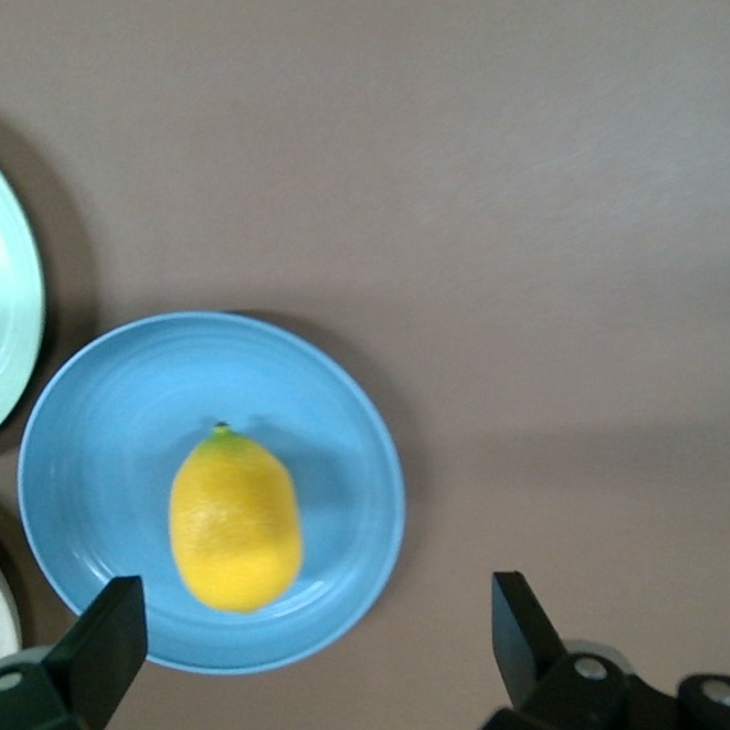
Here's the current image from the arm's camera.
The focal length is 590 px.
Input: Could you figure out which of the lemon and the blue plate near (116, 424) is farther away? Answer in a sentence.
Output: The more distant is the blue plate.
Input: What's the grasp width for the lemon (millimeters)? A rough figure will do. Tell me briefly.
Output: Around 60 mm across.
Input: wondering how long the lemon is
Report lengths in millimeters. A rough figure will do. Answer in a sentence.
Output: I'd say 90 mm.
